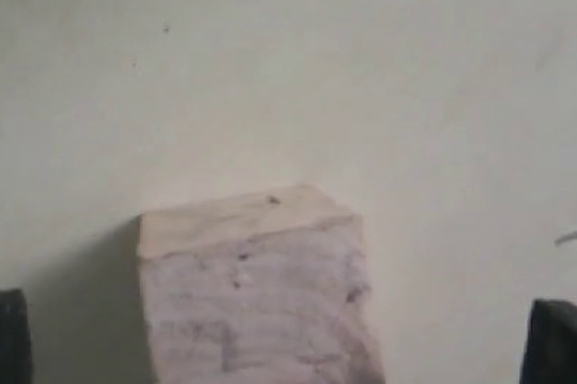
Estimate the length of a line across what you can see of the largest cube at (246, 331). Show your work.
Physical size ≈ 3.5 cm
Edges: (150, 346), (362, 313)
Apparent size = √((362 − 150)² + (346 − 313)²) = 215 px
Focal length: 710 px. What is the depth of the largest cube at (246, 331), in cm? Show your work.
Distance from the camera = focal length × physical size ÷ apparent size = 710 × 3.5 ÷ 215 = 11.6 cm
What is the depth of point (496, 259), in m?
0.166
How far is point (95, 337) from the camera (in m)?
0.153
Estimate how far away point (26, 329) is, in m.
0.118
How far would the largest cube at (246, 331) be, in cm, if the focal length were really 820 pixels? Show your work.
Distance from the camera = focal length × physical size ÷ apparent size = 820 × 3.5 ÷ 215 = 13.3 cm
